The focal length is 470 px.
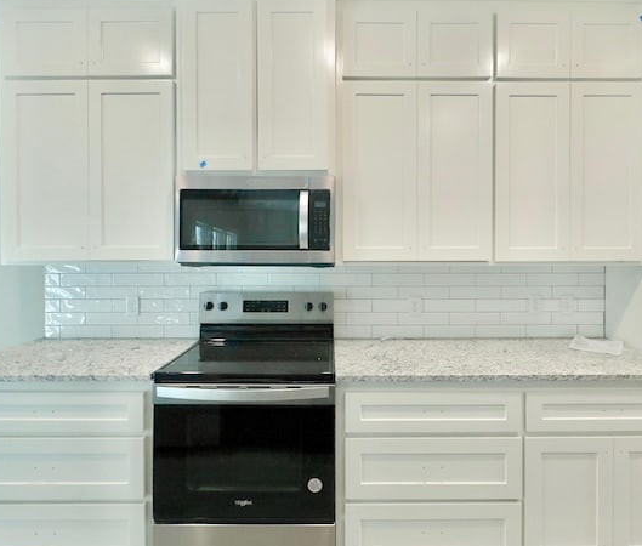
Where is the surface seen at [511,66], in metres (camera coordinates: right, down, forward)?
(0.87, -0.94, 2.13)

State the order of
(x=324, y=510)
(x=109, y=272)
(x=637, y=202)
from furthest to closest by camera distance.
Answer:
(x=109, y=272) → (x=637, y=202) → (x=324, y=510)

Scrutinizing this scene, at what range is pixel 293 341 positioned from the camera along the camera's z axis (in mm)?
2391

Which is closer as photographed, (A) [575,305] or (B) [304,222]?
(B) [304,222]

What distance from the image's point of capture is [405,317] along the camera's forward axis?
8.09 ft

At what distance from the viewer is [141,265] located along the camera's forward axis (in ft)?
8.21

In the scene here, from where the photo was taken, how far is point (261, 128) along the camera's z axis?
6.94 feet

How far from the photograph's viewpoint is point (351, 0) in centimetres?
216

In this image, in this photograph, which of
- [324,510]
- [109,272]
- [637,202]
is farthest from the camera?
[109,272]

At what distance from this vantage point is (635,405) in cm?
180

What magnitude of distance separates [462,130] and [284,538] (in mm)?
1889

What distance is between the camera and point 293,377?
178 centimetres

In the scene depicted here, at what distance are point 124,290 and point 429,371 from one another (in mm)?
1638

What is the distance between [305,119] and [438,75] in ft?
2.12

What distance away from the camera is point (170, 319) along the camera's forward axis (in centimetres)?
249

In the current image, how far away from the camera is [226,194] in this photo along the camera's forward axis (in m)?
2.10

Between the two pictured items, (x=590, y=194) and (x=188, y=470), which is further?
(x=590, y=194)

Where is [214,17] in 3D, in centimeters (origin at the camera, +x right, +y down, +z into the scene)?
(-47, -113, 211)

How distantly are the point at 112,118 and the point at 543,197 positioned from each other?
201 cm

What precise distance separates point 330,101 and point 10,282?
6.41 ft

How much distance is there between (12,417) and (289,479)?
1094mm

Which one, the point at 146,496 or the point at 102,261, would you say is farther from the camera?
the point at 102,261

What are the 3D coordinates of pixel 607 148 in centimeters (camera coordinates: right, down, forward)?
(132, -57, 213)
